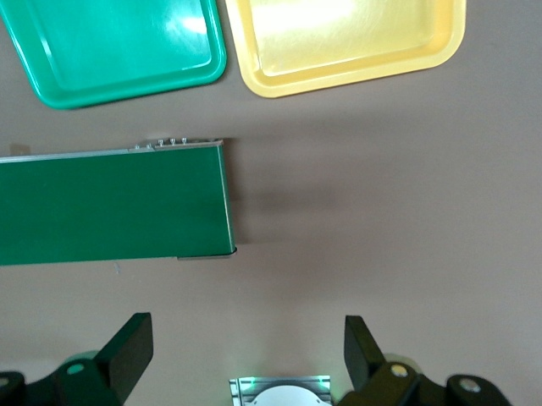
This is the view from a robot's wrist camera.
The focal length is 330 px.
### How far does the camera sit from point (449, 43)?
Close to 382 mm.

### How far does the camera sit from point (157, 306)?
Close to 577 mm.

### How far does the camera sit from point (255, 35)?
Close to 404 mm.

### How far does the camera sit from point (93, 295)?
Close to 571 mm.

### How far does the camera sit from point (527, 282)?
Close to 537 mm.

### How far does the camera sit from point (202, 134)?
Close to 457 mm.

